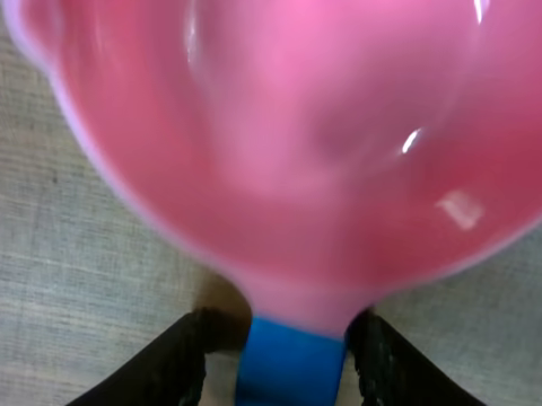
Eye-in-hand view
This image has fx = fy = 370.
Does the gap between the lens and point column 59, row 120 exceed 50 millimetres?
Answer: yes
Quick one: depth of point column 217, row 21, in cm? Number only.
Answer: 7.6
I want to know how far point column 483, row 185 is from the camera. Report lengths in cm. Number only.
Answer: 7.9
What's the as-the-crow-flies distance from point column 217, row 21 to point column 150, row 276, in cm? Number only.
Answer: 6.2
